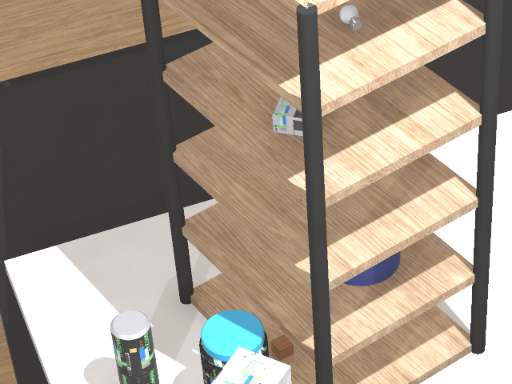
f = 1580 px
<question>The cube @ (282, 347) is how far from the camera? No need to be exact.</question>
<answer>7ft.</answer>
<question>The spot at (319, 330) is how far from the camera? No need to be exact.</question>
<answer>6ft.</answer>
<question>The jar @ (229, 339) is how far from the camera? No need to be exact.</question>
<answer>7ft.</answer>
